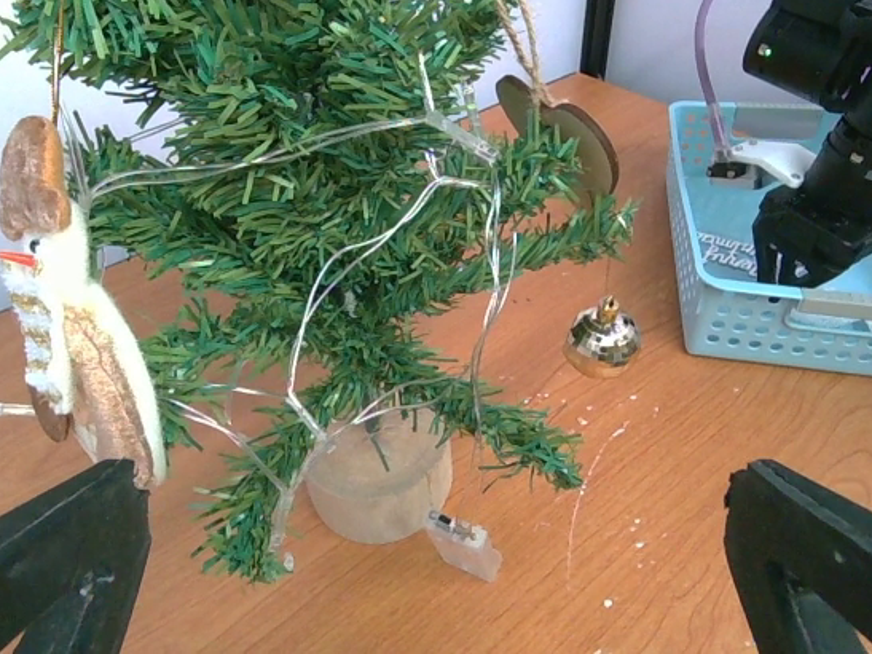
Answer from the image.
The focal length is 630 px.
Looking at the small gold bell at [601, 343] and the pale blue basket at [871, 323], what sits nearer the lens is the small gold bell.
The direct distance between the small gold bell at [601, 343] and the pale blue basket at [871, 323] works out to 24.4 centimeters.
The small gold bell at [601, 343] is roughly 3.6 centimeters across.
